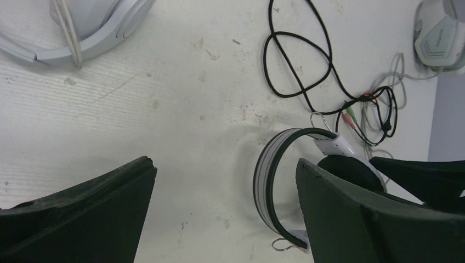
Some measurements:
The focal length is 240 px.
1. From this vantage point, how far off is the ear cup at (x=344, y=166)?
308 millimetres
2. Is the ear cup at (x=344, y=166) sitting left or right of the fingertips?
right
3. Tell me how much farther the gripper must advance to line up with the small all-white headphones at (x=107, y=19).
94 millimetres
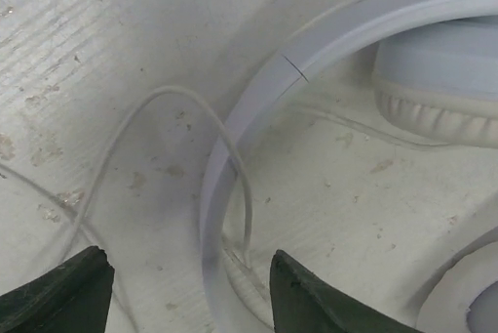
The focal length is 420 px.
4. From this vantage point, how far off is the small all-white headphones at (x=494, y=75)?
114 millimetres
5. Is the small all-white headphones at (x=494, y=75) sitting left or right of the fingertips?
right
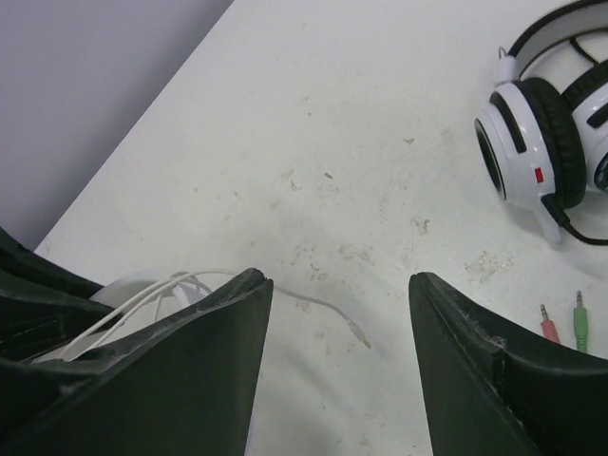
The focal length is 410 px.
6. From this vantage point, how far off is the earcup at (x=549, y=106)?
259 millimetres
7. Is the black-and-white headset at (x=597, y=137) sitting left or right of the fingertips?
right
